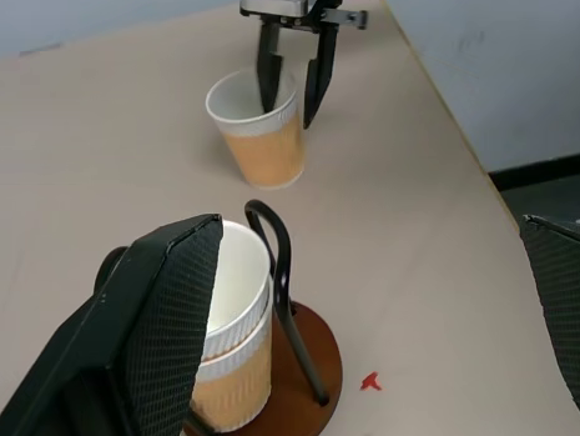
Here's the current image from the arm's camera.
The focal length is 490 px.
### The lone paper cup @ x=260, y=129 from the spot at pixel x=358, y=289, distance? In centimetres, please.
Approx. 14 centimetres.

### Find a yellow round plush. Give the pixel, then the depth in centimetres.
The camera can't see the yellow round plush from here.

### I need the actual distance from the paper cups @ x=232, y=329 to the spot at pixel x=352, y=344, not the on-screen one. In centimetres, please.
Approx. 13 centimetres.

